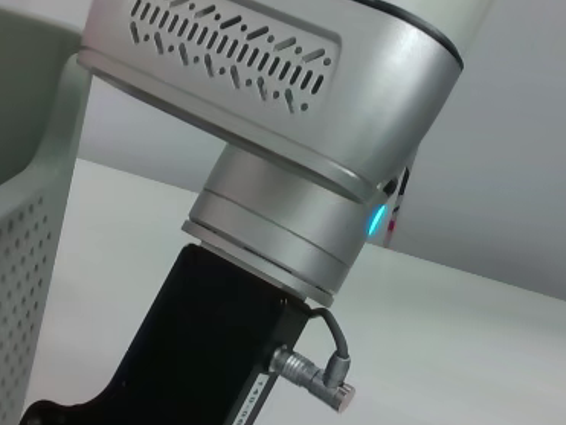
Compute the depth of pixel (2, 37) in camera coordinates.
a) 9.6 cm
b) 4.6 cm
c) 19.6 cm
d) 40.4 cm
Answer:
d
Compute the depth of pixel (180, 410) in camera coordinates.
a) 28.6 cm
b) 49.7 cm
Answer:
a
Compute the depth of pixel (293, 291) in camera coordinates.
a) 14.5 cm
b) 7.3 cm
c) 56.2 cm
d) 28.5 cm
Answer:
d
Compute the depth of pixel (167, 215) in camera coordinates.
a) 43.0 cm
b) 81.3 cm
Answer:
b
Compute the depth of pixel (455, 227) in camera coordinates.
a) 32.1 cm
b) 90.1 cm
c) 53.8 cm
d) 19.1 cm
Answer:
b
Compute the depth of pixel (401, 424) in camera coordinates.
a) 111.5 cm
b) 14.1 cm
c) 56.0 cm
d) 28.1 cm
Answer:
c
